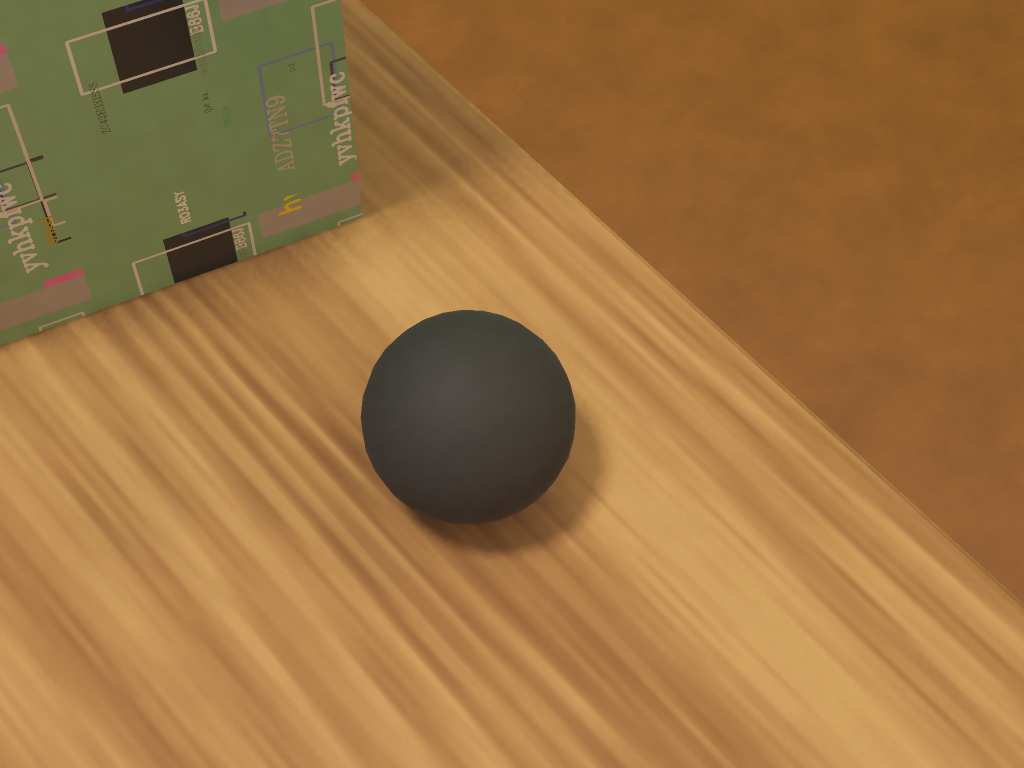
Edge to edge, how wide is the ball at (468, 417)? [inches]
1.7
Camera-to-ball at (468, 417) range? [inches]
13.3
